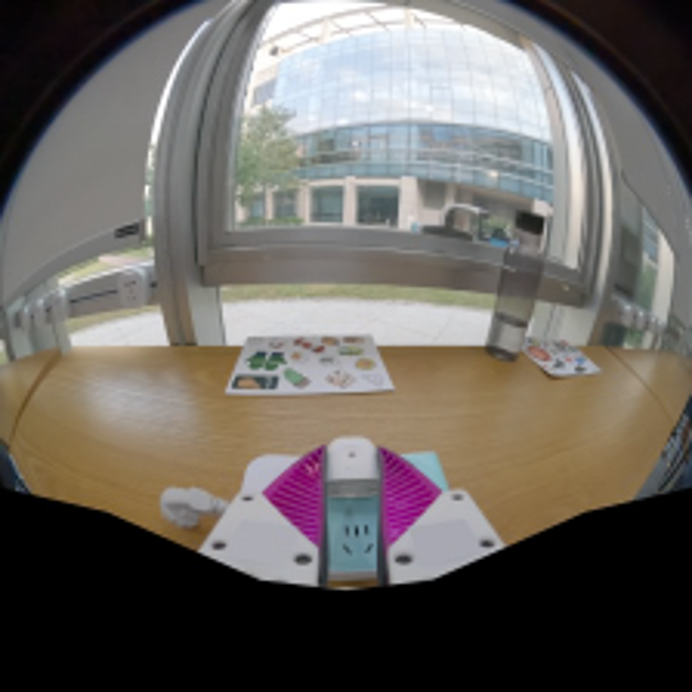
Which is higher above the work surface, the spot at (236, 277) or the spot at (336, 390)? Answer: the spot at (236, 277)
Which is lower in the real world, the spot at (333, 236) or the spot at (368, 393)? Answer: the spot at (368, 393)
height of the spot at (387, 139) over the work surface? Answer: 0.360 m
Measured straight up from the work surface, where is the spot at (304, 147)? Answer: 0.334 m
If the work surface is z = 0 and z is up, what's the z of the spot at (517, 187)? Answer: 0.323 m
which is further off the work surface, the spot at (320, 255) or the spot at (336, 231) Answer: the spot at (336, 231)
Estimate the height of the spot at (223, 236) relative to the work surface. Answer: 0.171 m
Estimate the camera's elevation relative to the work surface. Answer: 0.206 m
